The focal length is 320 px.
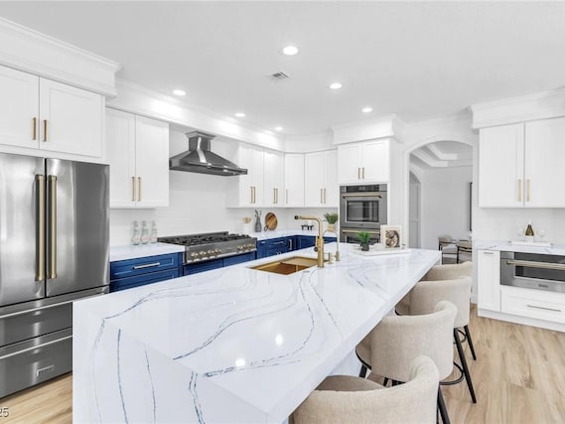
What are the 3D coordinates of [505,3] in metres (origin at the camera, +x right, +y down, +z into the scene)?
(1.41, -1.32, 2.07)

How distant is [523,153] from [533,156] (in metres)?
0.10

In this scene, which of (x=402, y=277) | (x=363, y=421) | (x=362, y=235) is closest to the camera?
(x=363, y=421)

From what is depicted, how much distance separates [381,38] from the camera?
243 centimetres

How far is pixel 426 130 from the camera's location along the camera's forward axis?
479cm

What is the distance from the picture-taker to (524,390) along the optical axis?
2343 millimetres

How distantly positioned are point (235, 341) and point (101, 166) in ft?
7.38

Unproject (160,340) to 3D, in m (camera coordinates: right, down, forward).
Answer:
(-0.39, 0.41, 1.00)

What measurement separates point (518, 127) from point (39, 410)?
5.27 m

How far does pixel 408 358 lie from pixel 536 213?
150 inches

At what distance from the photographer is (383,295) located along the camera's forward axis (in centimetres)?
153

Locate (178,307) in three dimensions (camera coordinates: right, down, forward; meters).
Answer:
(-0.44, 0.40, 1.33)

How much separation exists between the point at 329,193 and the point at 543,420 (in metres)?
3.83

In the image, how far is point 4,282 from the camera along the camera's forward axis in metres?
2.05

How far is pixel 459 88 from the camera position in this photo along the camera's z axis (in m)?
3.47

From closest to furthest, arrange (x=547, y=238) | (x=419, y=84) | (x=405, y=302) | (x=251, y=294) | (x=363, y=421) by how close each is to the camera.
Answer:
(x=363, y=421)
(x=251, y=294)
(x=405, y=302)
(x=419, y=84)
(x=547, y=238)

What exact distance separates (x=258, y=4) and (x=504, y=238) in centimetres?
418

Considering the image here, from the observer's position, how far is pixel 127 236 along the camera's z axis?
352 centimetres

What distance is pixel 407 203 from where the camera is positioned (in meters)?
5.06

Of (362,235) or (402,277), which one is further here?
(362,235)

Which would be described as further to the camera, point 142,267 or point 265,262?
point 142,267

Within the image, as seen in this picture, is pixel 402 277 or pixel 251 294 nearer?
pixel 251 294

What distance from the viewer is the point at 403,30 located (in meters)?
2.34
